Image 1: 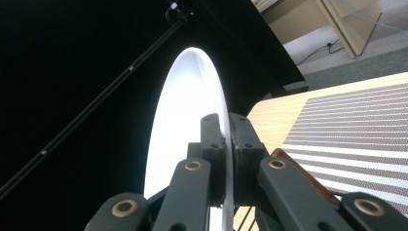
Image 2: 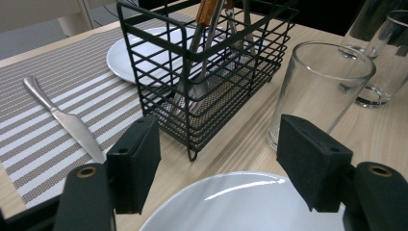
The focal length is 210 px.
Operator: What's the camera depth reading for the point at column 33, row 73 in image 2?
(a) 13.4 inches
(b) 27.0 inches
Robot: a
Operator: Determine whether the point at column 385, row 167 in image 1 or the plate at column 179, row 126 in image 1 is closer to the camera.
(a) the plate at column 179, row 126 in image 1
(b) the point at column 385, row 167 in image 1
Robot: a
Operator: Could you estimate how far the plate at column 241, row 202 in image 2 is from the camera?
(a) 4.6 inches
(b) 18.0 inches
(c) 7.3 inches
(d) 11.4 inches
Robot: c
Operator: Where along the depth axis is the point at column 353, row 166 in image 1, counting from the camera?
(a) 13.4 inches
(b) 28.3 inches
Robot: a
